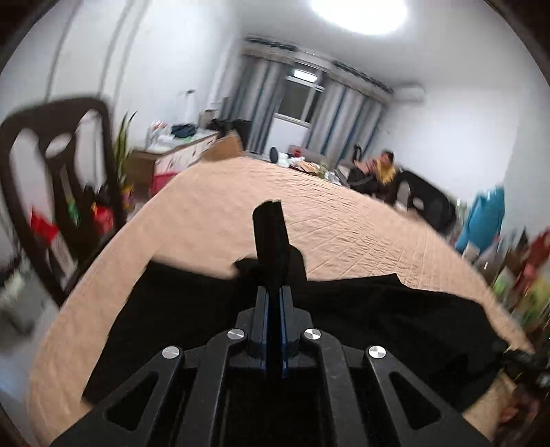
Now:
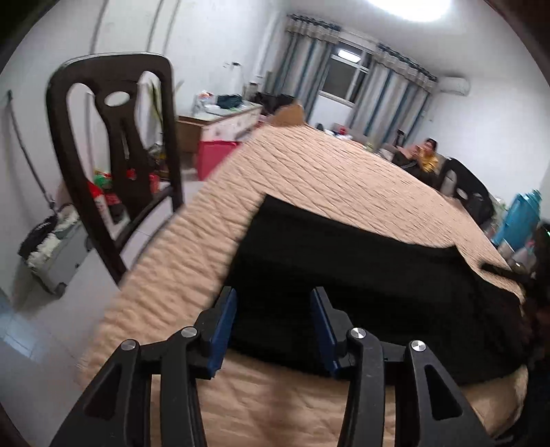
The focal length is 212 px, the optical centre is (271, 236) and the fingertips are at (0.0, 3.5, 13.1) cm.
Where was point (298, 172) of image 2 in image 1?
[213, 215]
